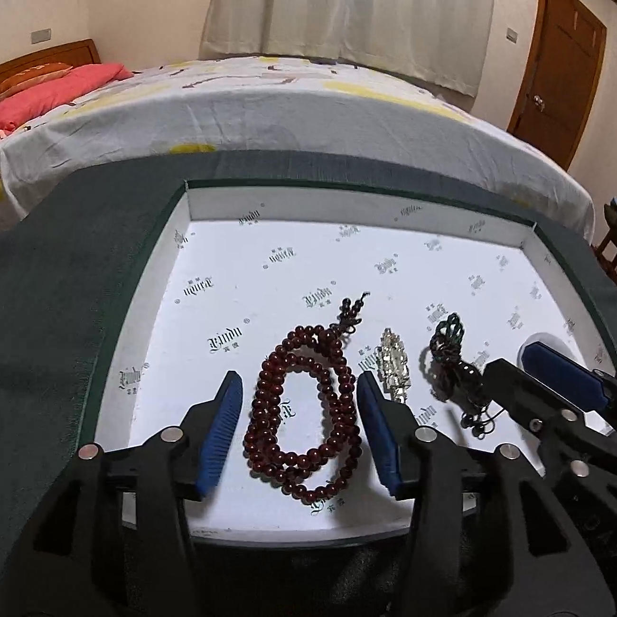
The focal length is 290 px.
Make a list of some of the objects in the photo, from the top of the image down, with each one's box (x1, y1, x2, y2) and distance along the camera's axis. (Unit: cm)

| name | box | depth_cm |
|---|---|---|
| red bead necklace | [243, 293, 369, 505] | 10.7 |
| dark bead bracelet | [430, 313, 499, 439] | 13.4 |
| silver rhinestone hair clip | [376, 328, 411, 403] | 14.1 |

